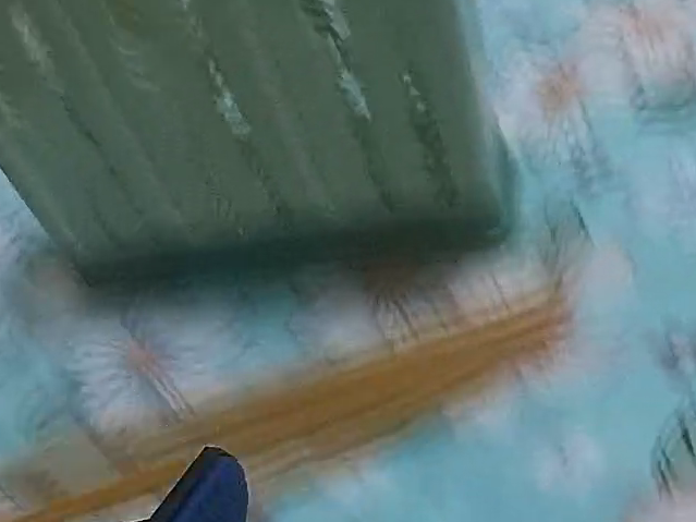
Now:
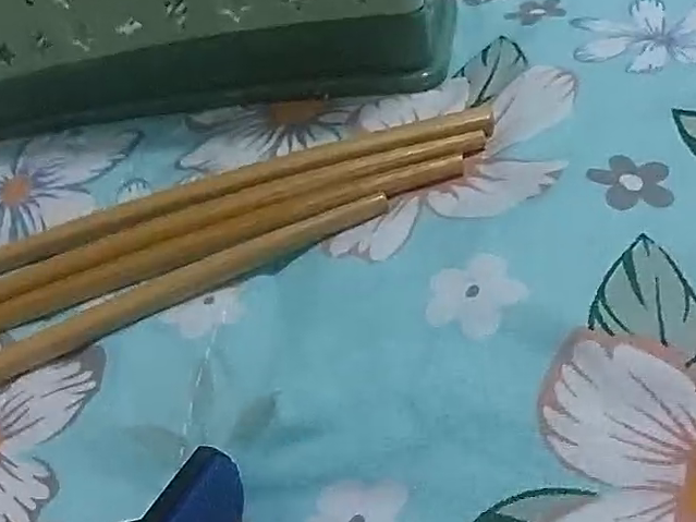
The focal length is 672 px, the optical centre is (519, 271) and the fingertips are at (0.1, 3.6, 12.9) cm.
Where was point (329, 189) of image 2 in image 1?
[438, 372]
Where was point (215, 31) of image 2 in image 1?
[306, 207]
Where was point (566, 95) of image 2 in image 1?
[627, 272]
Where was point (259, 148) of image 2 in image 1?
[363, 314]
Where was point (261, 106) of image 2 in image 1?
[356, 264]
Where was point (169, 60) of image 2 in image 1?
[266, 233]
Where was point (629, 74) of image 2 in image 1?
[675, 244]
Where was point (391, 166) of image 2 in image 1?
[487, 346]
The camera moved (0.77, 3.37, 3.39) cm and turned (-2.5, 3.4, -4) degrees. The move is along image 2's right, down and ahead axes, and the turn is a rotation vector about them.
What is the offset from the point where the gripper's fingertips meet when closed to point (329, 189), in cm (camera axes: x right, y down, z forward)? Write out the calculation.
In image 1: (438, 372)
Lens distortion: small
With the camera's turn undone = (438, 372) rotated by (2.5, -3.4, 4) degrees = (392, 336)
Shift in y = 336 - 189 = 147 px
Pixels from centre = 336 - 271 = 65 px
Depth = (focal length * move down - pixels from centre * move ahead) / shift = (672 * 3.37 - 65 * 3.39) / 147 = (2264.64 - 220.35) / 147 = 2044.29 / 147 = 13.9 cm
Right of the camera: about -4.1 cm
Down from the camera: about -1.8 cm
Offset = (right, down, depth) - fingertips = (-4.1, -1.8, 13.9) - (0.1, 3.6, 12.9) = (-4.2, -5.4, 1.0) cm
Would the fingertips close on that exact spot? no
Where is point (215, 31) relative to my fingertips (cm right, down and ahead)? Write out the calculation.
In image 1: (306, 207)
Lens distortion: too large to triangulate
Estimated depth: about 16.5 cm
Right of the camera: about -8.5 cm
Down from the camera: about -6.7 cm
Offset = (right, down, depth) - fingertips = (-8.5, -6.7, 16.5) - (0.1, 3.6, 12.9) = (-8.6, -10.3, 3.6) cm
Would the fingertips close on that exact spot? no
